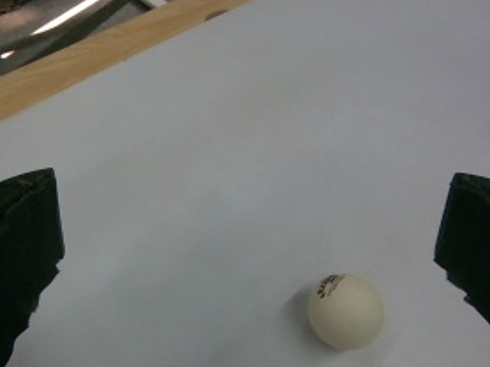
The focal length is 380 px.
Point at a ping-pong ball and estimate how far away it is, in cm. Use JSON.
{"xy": [344, 307], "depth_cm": 19.7}
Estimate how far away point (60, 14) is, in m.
1.672
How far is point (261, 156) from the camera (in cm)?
31.1
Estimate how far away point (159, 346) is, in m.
0.220
